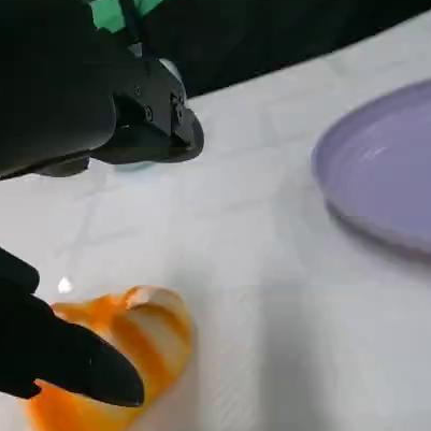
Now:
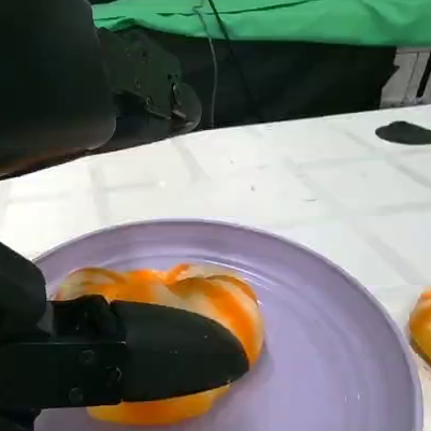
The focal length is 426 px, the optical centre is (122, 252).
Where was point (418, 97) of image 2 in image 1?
out of view
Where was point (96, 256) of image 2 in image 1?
[395, 110]
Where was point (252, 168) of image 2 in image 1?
out of view
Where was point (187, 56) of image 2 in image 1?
out of view
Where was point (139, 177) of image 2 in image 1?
[399, 55]
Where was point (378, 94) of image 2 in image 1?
out of view
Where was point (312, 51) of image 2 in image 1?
out of view
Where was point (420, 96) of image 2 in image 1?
out of view
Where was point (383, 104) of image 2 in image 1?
out of view
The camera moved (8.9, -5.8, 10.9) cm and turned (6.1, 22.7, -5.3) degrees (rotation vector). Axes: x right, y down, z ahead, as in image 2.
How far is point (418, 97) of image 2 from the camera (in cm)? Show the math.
Same point in image 1: out of view, so can't triangulate
Estimated depth ~ 66.5 cm
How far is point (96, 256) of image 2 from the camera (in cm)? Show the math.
Same point in image 1: (395, 110)
Lens distortion: too large to triangulate
Estimated depth ~ 26.3 cm
